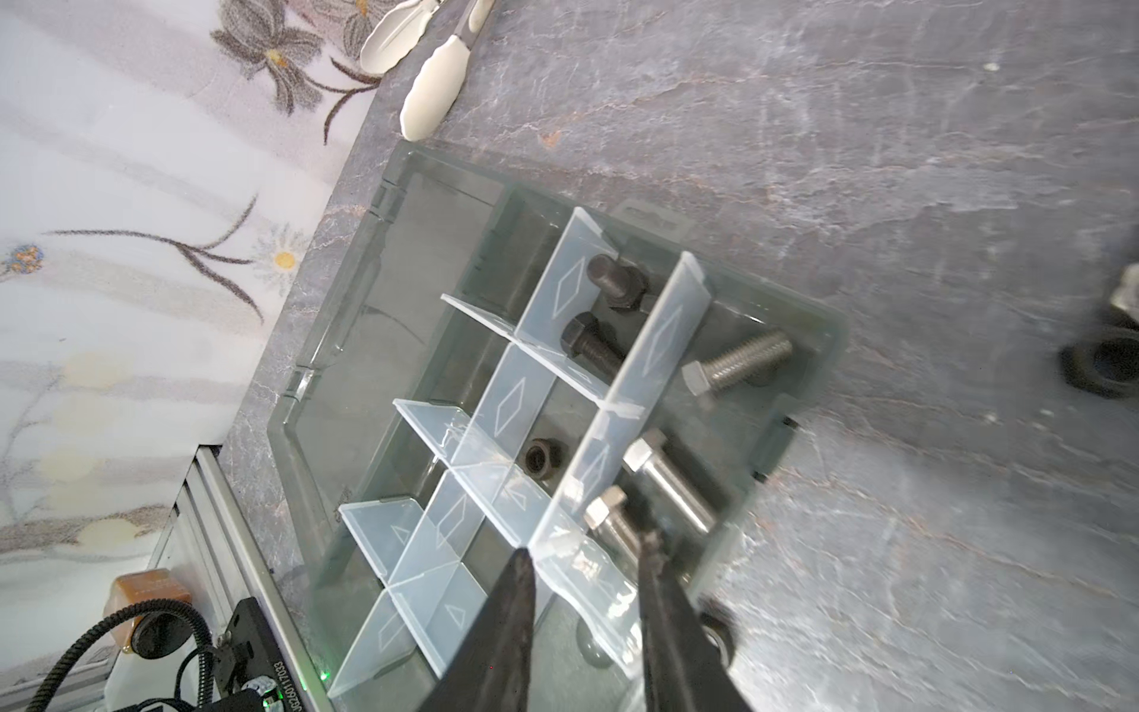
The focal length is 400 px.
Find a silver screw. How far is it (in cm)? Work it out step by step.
Pixel: (761, 352)
Edge pixels: (686, 383), (791, 344)
Span in the image = √((791 - 686)² + (383 - 344)²) = 112 px
True span ≈ 5.0 cm
Depth = focal length × true span / span in the image = 400 × 5.0 / 112 = 17.9 cm
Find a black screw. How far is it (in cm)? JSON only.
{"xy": [623, 283], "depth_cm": 22.1}
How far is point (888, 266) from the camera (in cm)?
18.4
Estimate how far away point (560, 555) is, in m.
0.19
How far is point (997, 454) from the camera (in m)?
0.15
